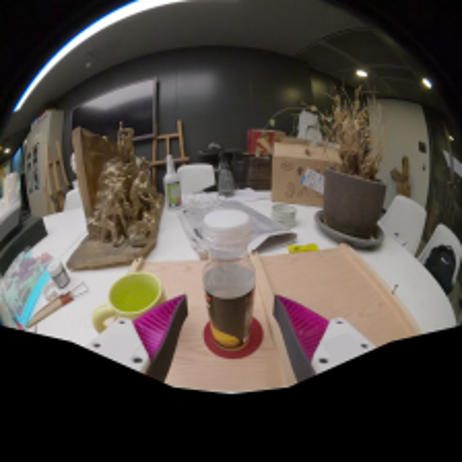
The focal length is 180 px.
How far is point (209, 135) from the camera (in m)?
2.109
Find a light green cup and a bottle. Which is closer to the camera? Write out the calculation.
Light green cup: pixel (135, 293), depth ~ 22.9 cm
Bottle: pixel (227, 277), depth ~ 15.1 cm
Compare the depths: 15.1 < 22.9
Closer to the camera: bottle
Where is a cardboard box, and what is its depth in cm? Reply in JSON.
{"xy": [291, 157], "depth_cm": 70.5}
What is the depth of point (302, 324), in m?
0.100
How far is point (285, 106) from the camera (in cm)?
206.0
